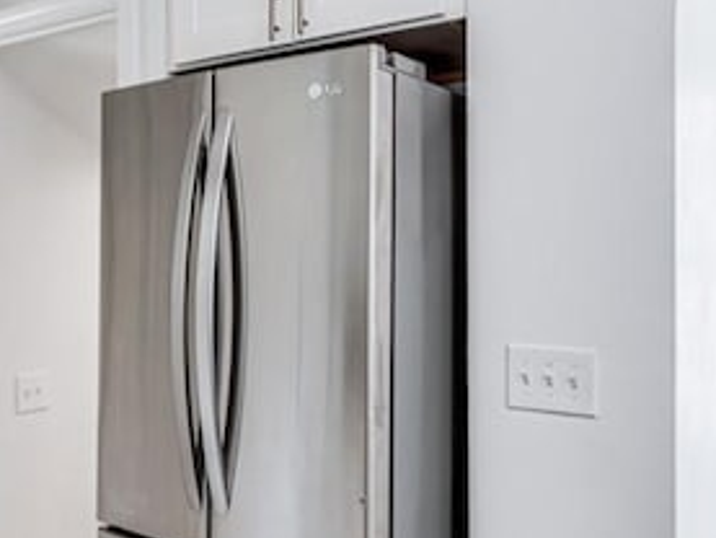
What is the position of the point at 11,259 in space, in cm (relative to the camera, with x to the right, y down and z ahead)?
(-117, -3, 290)

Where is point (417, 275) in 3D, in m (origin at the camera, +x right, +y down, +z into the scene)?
(0.11, 0.01, 1.73)

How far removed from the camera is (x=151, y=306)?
193 cm

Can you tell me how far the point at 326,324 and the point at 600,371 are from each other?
51 cm

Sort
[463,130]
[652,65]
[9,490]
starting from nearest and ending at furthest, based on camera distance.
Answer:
[652,65], [463,130], [9,490]

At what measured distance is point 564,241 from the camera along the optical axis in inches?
67.2

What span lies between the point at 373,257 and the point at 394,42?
59cm

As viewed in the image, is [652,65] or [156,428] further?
[156,428]

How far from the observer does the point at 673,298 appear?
1.60 meters

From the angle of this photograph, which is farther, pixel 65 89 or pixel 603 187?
pixel 65 89

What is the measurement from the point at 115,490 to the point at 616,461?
110 centimetres

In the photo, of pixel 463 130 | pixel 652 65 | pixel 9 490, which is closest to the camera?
pixel 652 65

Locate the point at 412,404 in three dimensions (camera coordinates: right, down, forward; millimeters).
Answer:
(99, 259, 1720)

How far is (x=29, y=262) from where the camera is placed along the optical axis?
117 inches

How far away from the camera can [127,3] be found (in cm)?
230

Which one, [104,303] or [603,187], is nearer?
[603,187]

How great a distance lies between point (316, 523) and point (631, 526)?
1.86 ft

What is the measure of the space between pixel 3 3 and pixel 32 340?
3.70ft

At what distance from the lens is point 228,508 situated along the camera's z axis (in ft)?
5.89

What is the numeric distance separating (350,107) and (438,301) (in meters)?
0.44

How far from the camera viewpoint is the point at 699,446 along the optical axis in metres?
1.81

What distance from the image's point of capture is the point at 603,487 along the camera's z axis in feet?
5.48

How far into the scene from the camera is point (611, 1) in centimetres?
165
